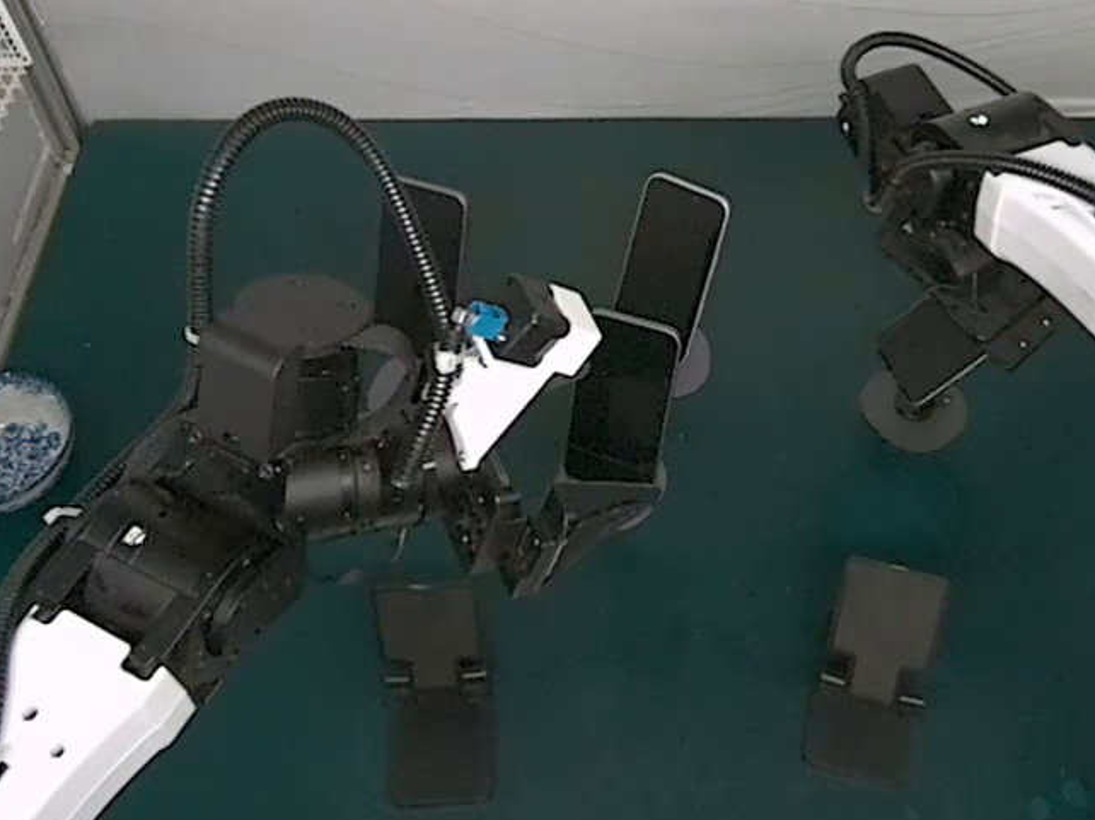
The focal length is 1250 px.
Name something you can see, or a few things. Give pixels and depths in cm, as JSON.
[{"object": "back right round stand", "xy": [928, 425], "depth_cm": 103.1}, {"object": "blue white ceramic bowl", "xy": [17, 430], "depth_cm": 99.8}, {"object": "back centre phone", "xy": [679, 232], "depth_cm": 97.2}, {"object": "back left phone", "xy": [417, 254], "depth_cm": 55.2}]
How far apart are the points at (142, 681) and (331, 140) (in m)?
0.227
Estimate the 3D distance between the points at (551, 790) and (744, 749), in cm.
13.5
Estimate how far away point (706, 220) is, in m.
0.958
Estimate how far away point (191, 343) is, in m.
0.519
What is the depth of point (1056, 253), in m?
0.636
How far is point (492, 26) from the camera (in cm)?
117.6
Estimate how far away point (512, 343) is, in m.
0.556
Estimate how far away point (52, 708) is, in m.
0.461
